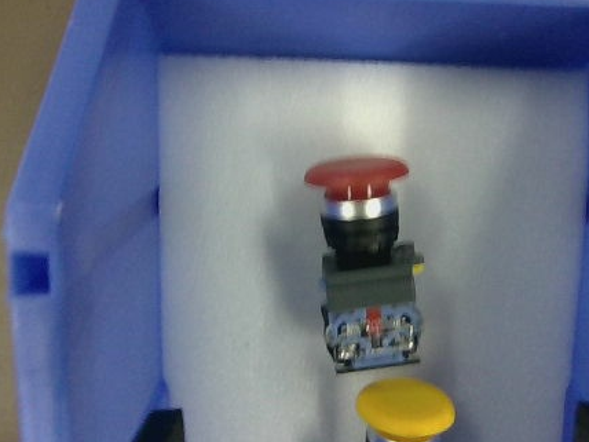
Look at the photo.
[request] Give the depth of pixel (339, 256) relative to the camera. Measure in cm. Reply in plain English.
[reply] Looking through the camera, pixel (339, 256) is about 23.5 cm away.
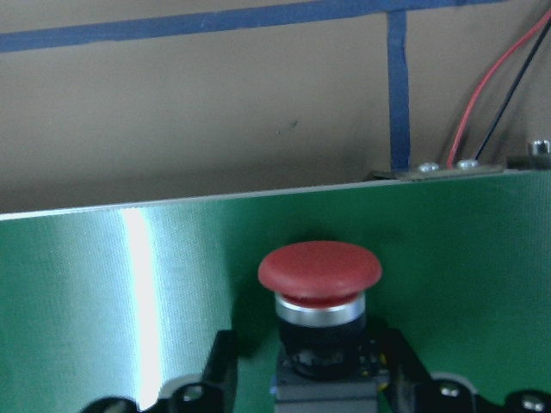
[request] Give the depth of pixel (530, 250) relative to the camera. Measure in cm. Reply in plain English.
[reply] Looking through the camera, pixel (530, 250) is about 14.9 cm away.
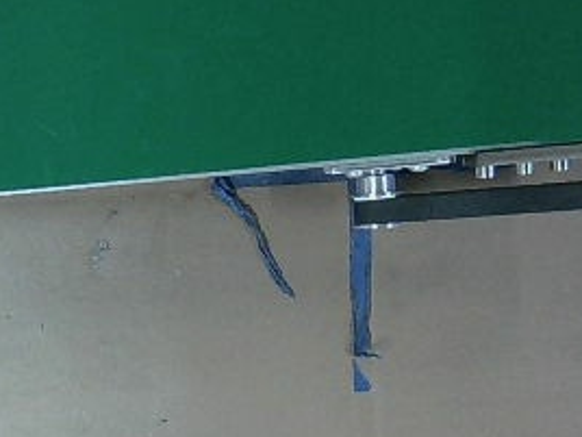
[request] Give the depth of pixel (298, 253) relative to the camera. Measure in cm. Reply in plain English.
[reply] Looking through the camera, pixel (298, 253) is about 46.0 cm away.
